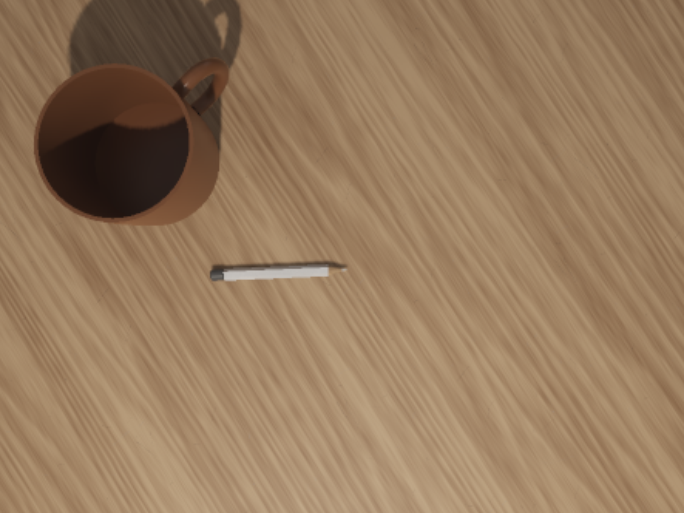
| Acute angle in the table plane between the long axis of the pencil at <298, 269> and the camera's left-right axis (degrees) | 2° |
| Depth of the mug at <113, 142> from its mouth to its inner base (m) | 0.094 m |
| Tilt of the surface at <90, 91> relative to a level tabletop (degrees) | 89° |
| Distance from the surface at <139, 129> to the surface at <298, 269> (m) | 0.149 m |
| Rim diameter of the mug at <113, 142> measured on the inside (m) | 0.090 m |
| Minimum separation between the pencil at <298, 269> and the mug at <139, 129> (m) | 0.040 m |
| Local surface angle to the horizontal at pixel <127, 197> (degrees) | 0° |
